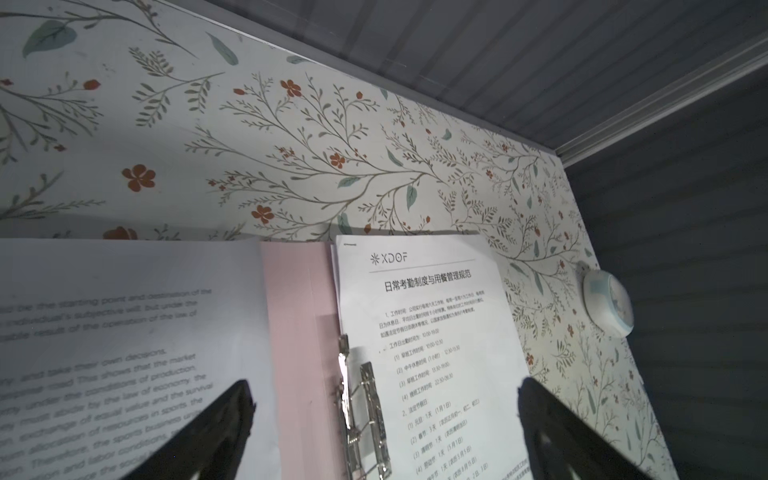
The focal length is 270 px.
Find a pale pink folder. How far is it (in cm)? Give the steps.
Position in the image: (302, 309)
Edge pixels: (273, 363), (337, 357)
Size in pixels = √((337 - 273)² + (363 - 357)²) = 64 px
Physical size ≈ 4.5 cm
Depth = focal length × physical size / size in pixels = 270 × 4.5 / 64 = 19.0 cm
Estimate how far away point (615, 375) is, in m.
0.448
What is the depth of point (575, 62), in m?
0.413
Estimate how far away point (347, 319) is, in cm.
21.0
